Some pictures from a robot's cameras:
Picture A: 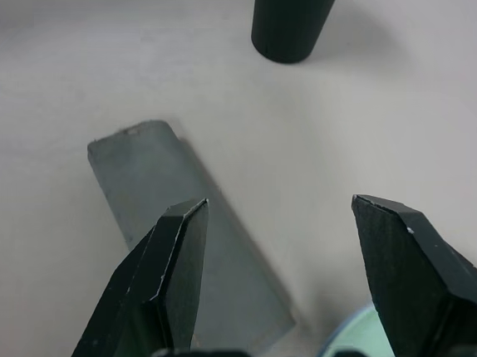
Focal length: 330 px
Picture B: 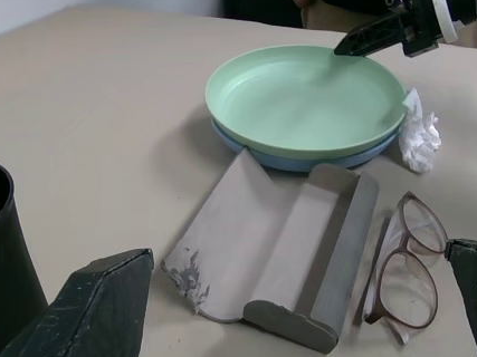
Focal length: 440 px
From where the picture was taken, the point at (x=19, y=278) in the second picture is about 0.197 m away.
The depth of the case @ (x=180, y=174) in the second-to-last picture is 0.205 m.
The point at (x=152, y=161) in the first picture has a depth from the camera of 0.207 m.
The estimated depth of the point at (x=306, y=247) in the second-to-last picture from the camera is 0.198 m.
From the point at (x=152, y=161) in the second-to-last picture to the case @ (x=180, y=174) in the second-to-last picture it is 0.021 m.
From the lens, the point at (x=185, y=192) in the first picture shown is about 0.199 m away.
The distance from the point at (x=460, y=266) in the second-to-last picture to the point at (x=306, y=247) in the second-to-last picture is 0.138 m.
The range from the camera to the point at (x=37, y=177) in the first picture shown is 0.208 m.
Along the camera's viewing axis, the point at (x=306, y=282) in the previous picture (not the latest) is 0.186 m out.
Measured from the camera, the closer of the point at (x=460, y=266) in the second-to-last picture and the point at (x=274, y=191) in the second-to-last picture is the point at (x=460, y=266) in the second-to-last picture.
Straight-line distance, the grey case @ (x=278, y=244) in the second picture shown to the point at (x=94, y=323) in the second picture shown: 0.239 m.
